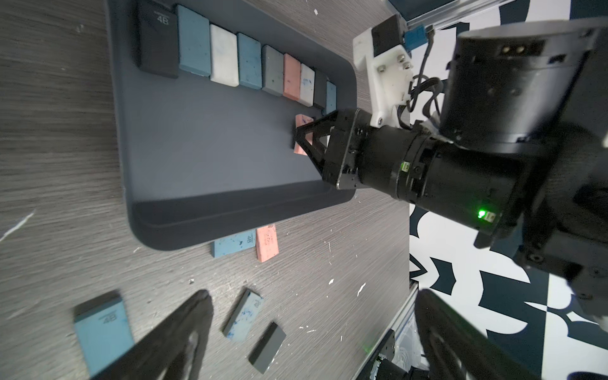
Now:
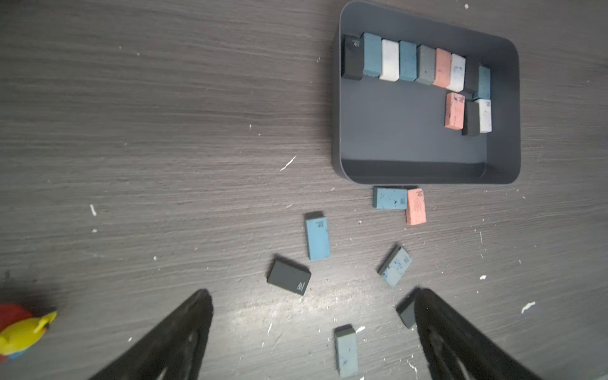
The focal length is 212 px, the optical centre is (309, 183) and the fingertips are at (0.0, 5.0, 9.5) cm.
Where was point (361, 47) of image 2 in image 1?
[172, 27]
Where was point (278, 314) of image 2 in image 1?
out of view
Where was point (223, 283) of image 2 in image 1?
out of view
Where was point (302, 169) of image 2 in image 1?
[58, 232]
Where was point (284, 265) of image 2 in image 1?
out of view
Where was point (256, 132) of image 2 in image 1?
out of view
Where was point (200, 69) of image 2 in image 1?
out of view
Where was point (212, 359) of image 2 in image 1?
out of view
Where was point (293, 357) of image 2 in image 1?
out of view
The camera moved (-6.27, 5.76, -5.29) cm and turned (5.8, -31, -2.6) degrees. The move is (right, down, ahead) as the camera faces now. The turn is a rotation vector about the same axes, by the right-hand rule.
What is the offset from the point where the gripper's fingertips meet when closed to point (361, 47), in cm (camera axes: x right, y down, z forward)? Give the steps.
Match in image 1: (172, 27)
Lens distortion: small
Corrected for the turn = (172, 27) rotated by (-5.8, 31, 2.6) degrees = (311, 75)
Shift in x = 311 − 361 = -50 px
Pixels from centre = 311 − 309 = 2 px
Depth = (focal length × move right − pixels from centre × move ahead) ÷ shift = (212 × (-6.27) − 2 × (-5.29)) ÷ (-50) = (-1329.24 − (-10.58)) ÷ (-50) = -1318.66 ÷ (-50) = 26.4 cm
Right of the camera ≈ 6.4 cm
Down from the camera ≈ -15.8 cm
From the fingertips = (right, down, depth) − fingertips = (6.4, -15.8, 26.4) − (0.0, 5.0, 9.5) = (6.4, -20.8, 16.9) cm
Would closing now pinch that exact spot? no
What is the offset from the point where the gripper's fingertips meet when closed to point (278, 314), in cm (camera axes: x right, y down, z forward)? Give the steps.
Match in image 1: out of view, so can't triangulate
Depth by eye ≈ 24.0 cm
Right of the camera ≈ -3.5 cm
Down from the camera ≈ 14.0 cm
From the fingertips = (right, down, depth) − fingertips = (-3.5, 14.0, 24.0) − (0.0, 5.0, 9.5) = (-3.5, 9.0, 14.5) cm
Would closing now pinch that exact spot? no
